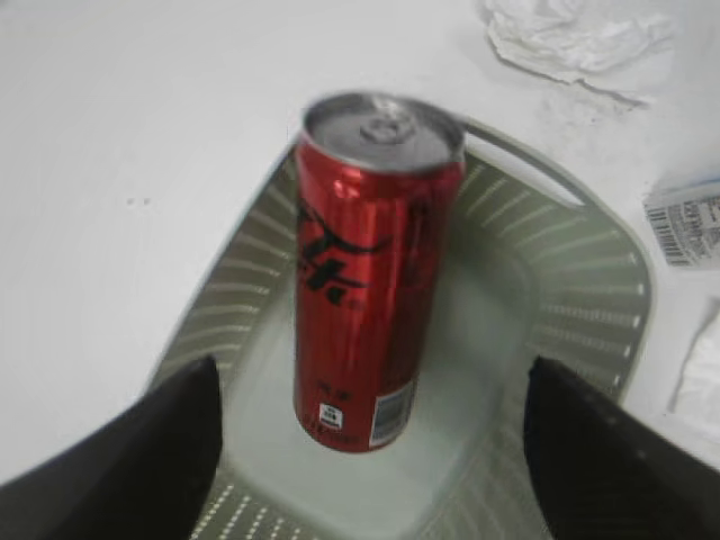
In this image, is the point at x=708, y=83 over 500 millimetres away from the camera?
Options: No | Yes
No
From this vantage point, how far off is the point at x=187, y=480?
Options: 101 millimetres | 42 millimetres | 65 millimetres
101 millimetres
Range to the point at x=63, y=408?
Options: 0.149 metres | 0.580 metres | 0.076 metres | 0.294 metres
0.294 metres
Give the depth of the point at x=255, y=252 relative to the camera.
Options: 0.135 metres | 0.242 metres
0.242 metres
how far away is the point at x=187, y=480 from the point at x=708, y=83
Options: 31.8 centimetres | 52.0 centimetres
31.8 centimetres
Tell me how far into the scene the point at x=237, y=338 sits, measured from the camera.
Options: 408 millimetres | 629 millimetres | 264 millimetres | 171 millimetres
264 millimetres
